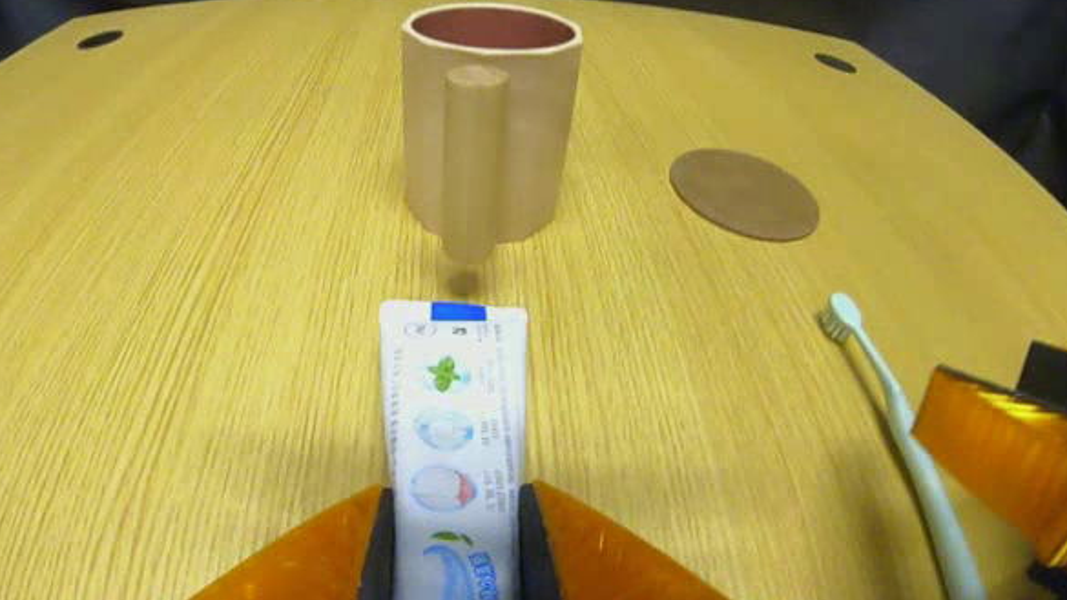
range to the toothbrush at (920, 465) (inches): 6.0
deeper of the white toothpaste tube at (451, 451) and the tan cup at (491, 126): tan cup
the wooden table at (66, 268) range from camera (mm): 226
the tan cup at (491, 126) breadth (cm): 6.3
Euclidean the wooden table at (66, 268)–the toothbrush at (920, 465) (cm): 36.7
